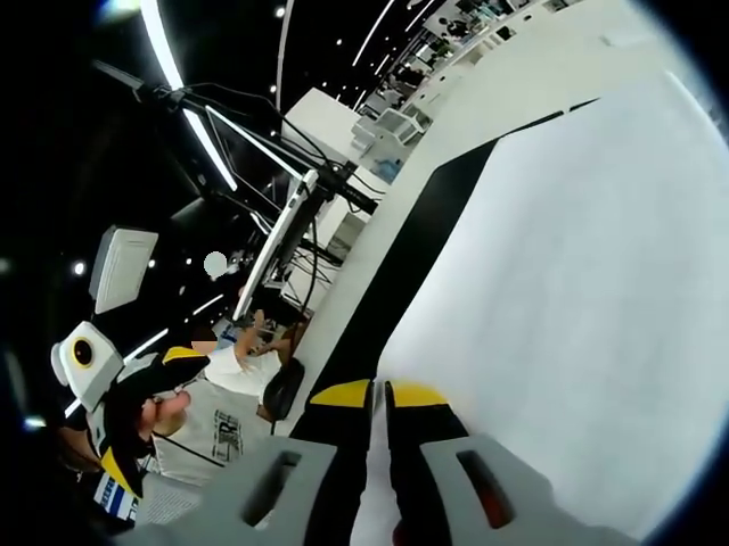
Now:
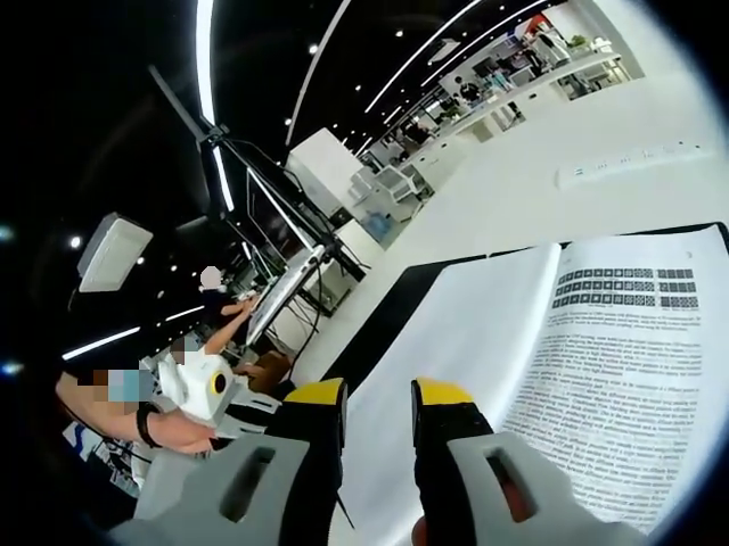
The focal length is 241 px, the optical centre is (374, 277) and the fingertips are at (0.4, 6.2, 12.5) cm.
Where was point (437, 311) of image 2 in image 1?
[500, 196]
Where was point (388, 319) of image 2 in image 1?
[421, 238]
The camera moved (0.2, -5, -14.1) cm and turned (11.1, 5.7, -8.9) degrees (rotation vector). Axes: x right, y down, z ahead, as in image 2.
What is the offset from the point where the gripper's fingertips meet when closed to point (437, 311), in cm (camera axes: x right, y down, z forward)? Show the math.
Same point in image 1: (500, 196)
Lens distortion: too large to triangulate
Estimated depth ≈ 27.0 cm
Right of the camera ≈ 7.3 cm
Down from the camera ≈ 3.9 cm
From the fingertips = (right, down, depth) - fingertips = (7.3, 3.9, 27.0) - (0.4, 6.2, 12.5) = (6.9, -2.3, 14.5) cm
Between the fingers? no
